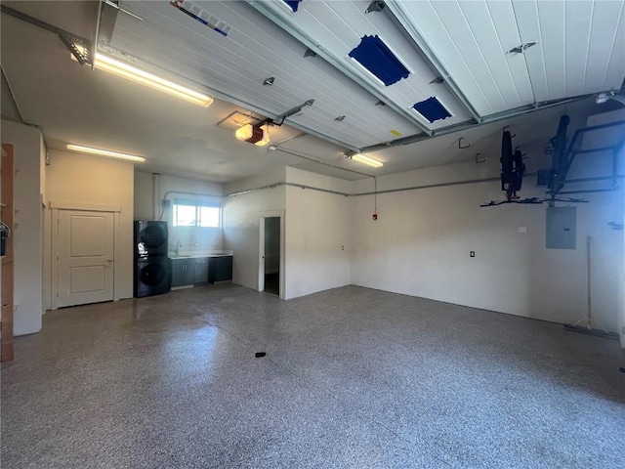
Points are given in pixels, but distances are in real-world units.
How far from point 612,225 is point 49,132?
8.89 metres

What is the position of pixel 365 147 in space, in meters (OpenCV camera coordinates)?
(0.94, -1.55, 4.48)

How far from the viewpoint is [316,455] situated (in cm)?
170

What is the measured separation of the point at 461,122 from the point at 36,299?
6.60 m

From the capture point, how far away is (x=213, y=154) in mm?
4988

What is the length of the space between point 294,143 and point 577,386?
466 centimetres

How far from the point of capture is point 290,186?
19.1 ft

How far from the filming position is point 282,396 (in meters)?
2.33

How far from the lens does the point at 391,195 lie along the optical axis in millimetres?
6512

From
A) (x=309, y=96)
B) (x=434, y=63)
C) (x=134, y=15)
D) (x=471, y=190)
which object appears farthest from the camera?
(x=471, y=190)

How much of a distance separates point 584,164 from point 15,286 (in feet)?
29.2

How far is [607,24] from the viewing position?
177 cm

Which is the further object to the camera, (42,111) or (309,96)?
(42,111)

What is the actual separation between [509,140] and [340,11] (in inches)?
139

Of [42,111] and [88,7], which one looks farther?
[42,111]

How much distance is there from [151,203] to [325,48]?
6410mm

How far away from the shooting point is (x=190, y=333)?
376cm

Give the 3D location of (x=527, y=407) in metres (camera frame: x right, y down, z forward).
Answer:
(1.89, 1.52, 2.21)

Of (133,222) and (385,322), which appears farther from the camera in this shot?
(133,222)

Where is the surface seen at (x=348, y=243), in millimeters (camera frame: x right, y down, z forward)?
(1046, 272, 7398)

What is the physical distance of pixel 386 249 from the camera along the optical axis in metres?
6.57

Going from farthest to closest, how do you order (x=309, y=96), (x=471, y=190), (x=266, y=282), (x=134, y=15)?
(x=266, y=282) > (x=471, y=190) > (x=309, y=96) > (x=134, y=15)

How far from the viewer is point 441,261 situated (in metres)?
5.61
